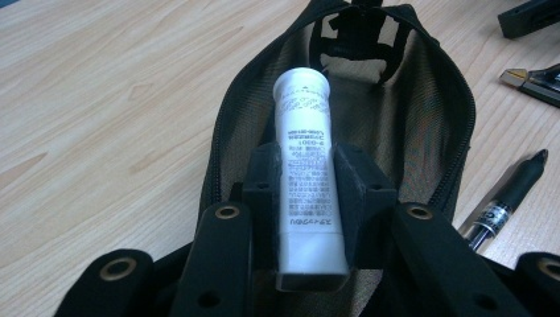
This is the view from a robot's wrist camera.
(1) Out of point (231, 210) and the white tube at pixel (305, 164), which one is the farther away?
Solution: white tube at pixel (305, 164)
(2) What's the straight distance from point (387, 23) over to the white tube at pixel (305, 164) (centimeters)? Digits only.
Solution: 11.7
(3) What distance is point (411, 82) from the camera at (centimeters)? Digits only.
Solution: 16.0
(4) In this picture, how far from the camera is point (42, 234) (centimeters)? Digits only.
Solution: 16.3
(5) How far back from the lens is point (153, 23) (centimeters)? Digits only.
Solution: 25.7
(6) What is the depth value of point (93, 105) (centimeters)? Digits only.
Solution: 21.0
